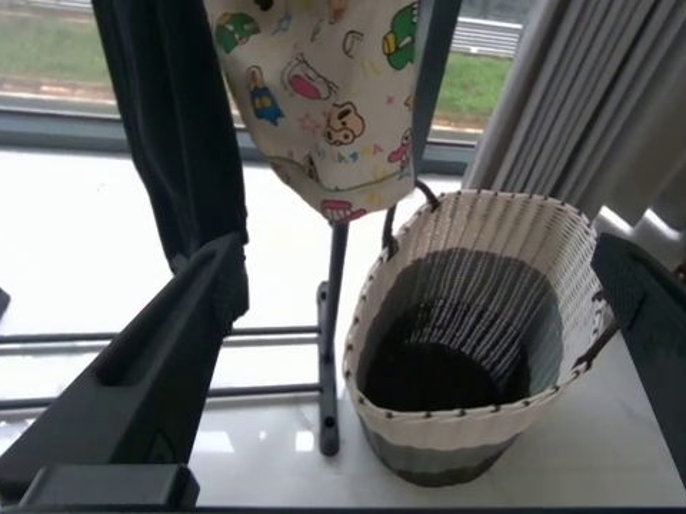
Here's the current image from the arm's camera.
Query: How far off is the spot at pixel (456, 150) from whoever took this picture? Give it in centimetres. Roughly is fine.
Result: 144 centimetres from the camera.
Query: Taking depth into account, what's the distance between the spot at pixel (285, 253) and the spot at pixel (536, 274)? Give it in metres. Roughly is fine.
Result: Close to 0.59 metres.
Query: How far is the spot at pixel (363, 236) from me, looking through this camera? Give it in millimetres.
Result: It's 1209 millimetres away.
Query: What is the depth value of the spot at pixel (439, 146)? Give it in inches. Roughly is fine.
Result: Roughly 57 inches.
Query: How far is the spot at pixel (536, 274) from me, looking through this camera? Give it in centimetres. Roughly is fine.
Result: Somewhere near 88 centimetres.
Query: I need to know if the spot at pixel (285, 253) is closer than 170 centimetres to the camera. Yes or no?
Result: yes
